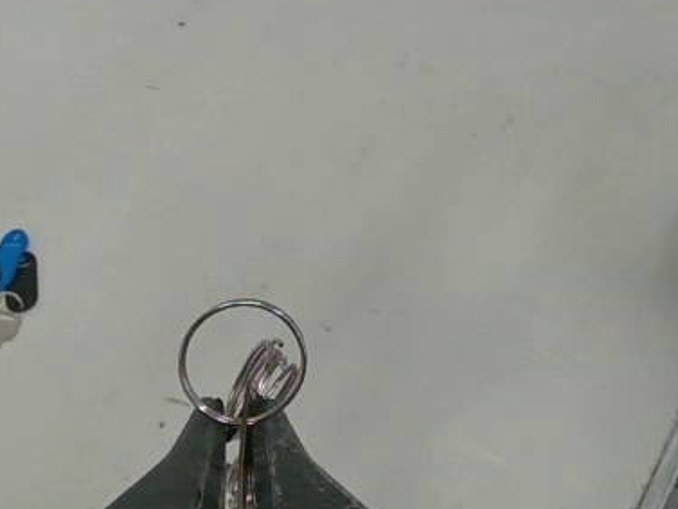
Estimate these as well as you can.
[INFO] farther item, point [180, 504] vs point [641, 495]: point [641, 495]
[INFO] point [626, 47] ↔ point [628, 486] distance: 0.32 m
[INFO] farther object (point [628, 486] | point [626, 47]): point [626, 47]
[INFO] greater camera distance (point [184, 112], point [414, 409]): point [184, 112]
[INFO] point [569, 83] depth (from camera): 0.53 m
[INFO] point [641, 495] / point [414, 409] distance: 0.12 m
